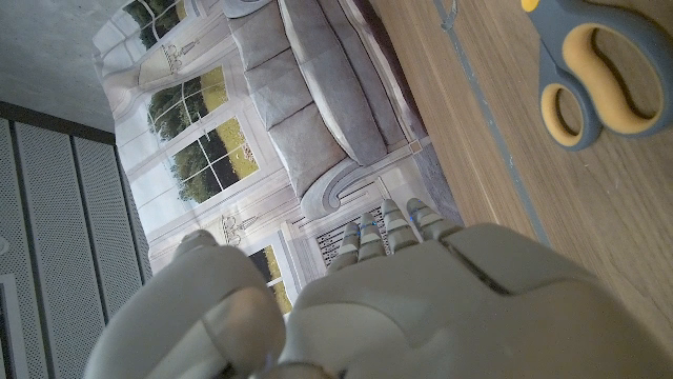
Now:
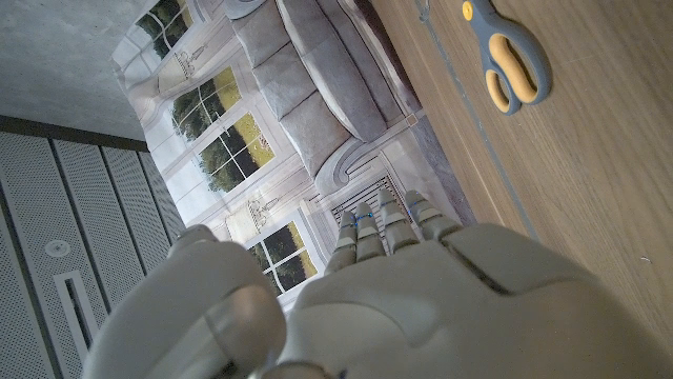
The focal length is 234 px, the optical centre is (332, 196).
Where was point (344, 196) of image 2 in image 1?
[332, 223]
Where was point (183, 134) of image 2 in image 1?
[157, 132]
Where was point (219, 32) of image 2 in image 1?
[214, 29]
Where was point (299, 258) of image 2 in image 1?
[273, 290]
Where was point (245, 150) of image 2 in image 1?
[226, 158]
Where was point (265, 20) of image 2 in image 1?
[265, 23]
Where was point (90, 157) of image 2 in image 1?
[55, 145]
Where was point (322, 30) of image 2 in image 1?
[325, 39]
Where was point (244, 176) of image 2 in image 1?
[221, 187]
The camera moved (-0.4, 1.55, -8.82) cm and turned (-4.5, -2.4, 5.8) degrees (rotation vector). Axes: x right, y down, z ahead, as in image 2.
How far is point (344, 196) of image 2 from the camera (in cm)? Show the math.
Same point in image 1: (332, 223)
Lens distortion: small
Corrected for the turn = (332, 223) rotated by (4.5, 2.4, -5.8) degrees = (344, 204)
Parallax in y = 204 - 196 = 8 px, too small to triangulate
Estimated depth ≈ 68.8 cm
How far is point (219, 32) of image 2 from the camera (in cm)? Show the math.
Same point in image 1: (214, 29)
Lens distortion: small, but non-square pixels can throw off triangulation
Estimated depth ≈ 80.8 cm
